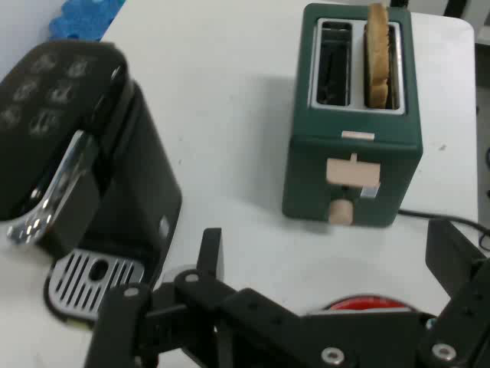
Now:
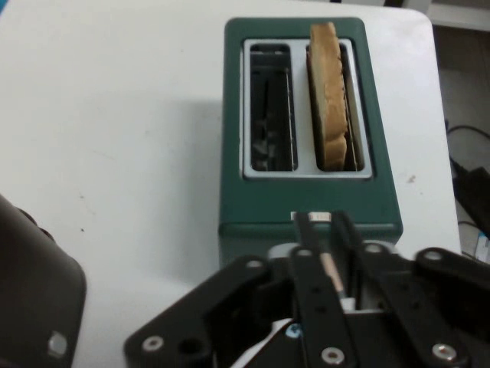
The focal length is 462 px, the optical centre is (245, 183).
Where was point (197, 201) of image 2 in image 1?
[266, 149]
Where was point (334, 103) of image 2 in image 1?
[380, 54]
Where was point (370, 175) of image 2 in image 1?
[403, 112]
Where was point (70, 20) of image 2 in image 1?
[176, 12]
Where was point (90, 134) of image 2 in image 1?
[188, 95]
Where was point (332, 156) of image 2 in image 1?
[376, 100]
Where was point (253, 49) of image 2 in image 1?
[324, 26]
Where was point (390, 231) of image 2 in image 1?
[413, 151]
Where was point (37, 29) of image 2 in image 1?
[150, 17]
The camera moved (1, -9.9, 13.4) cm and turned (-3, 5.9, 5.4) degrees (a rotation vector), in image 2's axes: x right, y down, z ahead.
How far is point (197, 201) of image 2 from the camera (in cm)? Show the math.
In image 1: (266, 149)
Lens distortion: small
Without the rotation = (266, 149) rotated by (3, -5.9, -5.4) degrees = (214, 125)
Disparity in y = 125 - 201 = -76 px
Pixels from centre = 125 - 183 = -58 px
Depth = (focal length * move down - pixels from centre * move ahead) / disparity = (462 * (-9.9) - (-58) * 13.4) / (-76) = (-4573.8 - (-777.2)) / (-76) = -3796.6 / (-76) = 50.0 cm
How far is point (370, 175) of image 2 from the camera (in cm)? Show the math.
In image 1: (403, 112)
Lens distortion: small
Without the rotation = (403, 112) rotated by (3, -5.9, -5.4) degrees = (345, 77)
Disparity in y = 77 - 175 = -98 px
Pixels from centre = 77 - 183 = -106 px
Depth = (focal length * move down - pixels from centre * move ahead) / disparity = (462 * (-9.9) - (-106) * 13.4) / (-98) = (-4573.8 - (-1420.4)) / (-98) = -3153.4 / (-98) = 32.2 cm
